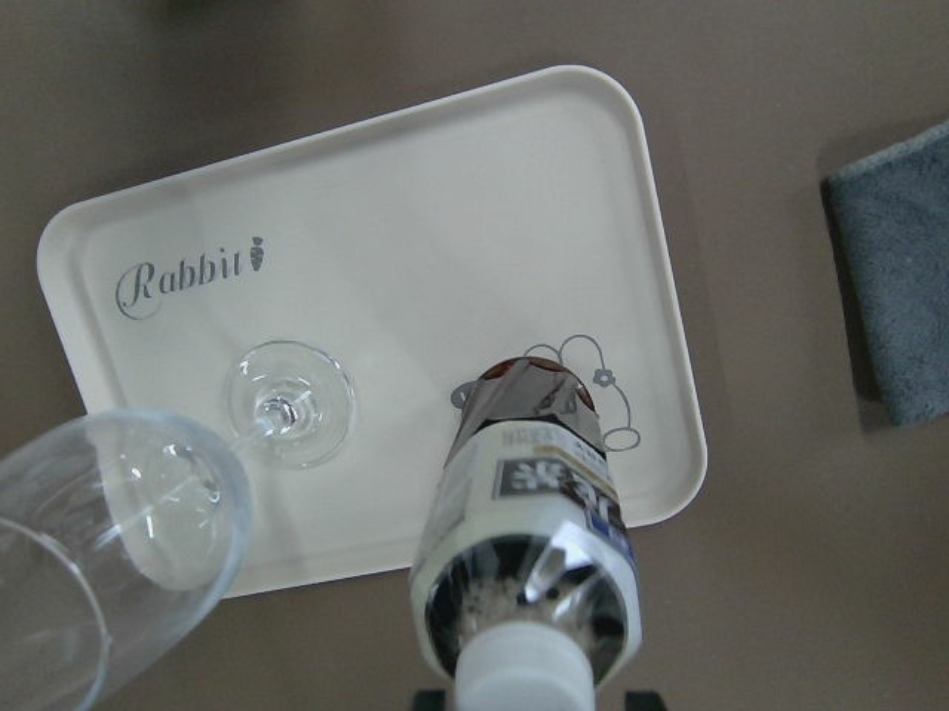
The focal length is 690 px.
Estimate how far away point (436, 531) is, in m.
0.182
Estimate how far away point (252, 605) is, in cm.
39.2
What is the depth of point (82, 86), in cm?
34.0
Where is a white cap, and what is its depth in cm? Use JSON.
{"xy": [519, 665], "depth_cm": 14.7}
